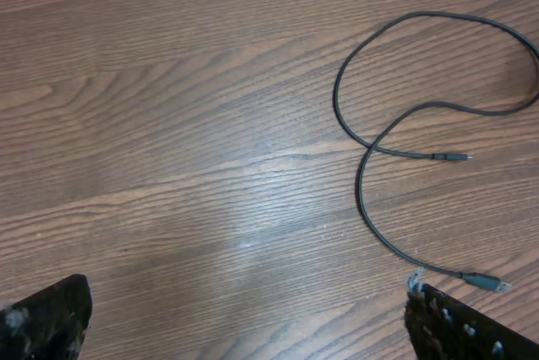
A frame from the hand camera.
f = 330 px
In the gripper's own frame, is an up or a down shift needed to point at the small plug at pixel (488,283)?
down

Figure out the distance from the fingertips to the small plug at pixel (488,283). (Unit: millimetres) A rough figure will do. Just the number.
338

